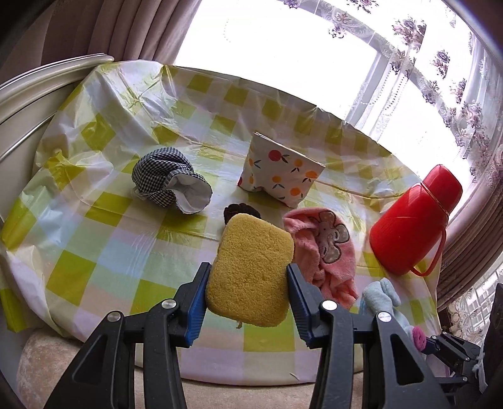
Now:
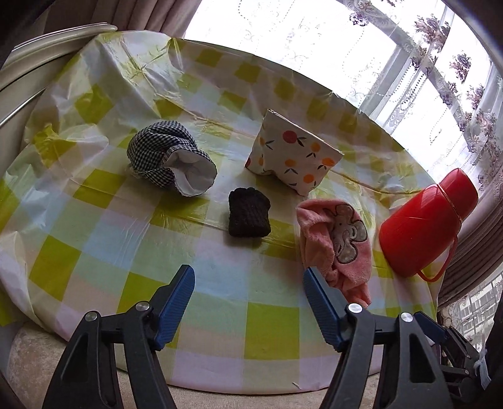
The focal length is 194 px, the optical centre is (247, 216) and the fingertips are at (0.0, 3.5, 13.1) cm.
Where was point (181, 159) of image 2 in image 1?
[180, 182]
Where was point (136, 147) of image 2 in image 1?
[141, 172]
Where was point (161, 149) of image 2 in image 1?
[162, 173]
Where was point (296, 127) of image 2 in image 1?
[280, 146]
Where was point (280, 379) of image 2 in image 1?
[278, 370]
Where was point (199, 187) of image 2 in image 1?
[197, 206]
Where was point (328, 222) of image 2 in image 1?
[313, 228]
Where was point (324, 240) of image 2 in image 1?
[310, 244]
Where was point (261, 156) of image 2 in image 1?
[251, 175]
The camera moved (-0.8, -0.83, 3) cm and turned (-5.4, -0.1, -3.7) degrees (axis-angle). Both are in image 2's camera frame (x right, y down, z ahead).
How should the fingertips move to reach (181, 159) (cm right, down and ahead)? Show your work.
Match in image 1: (180, 182)
Lens distortion: small
With the camera's turn undone = (180, 182) rotated by (5.4, 0.1, 3.7) degrees = (182, 158)
Shift in x = 182 - 181 = 1 px, too small to triangulate
Estimated depth ≈ 19.3 cm
Right of the camera ≈ -7.1 cm
Down from the camera ≈ -6.1 cm
From the fingertips = (right, down, depth) - fingertips = (-7.1, -6.1, 19.3) - (0.0, 3.5, 13.1) = (-7.1, -9.6, 6.2) cm
Between the fingers? no
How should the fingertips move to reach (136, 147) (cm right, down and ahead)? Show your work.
Match in image 1: (141, 172)
Lens distortion: too large to triangulate
Estimated depth ≈ 18.1 cm
Right of the camera ≈ -12.3 cm
Down from the camera ≈ -7.8 cm
From the fingertips = (right, down, depth) - fingertips = (-12.3, -7.8, 18.1) - (0.0, 3.5, 13.1) = (-12.3, -11.3, 5.0) cm
Between the fingers? no
